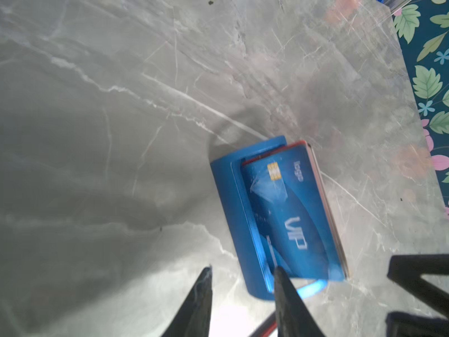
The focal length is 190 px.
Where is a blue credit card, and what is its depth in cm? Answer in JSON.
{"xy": [282, 178], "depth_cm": 12.7}
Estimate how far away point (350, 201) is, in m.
0.238
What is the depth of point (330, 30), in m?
0.278
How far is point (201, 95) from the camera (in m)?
0.154
